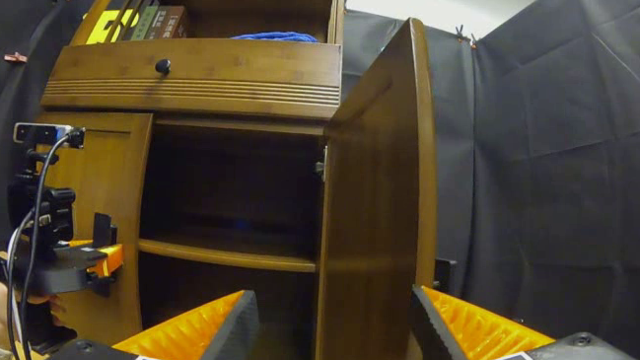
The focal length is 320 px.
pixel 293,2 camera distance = 0.812 m.
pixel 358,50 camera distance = 1.119 m.
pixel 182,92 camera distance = 0.443 m.
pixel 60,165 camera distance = 0.411 m.
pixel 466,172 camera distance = 1.114 m.
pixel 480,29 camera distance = 1.273 m.
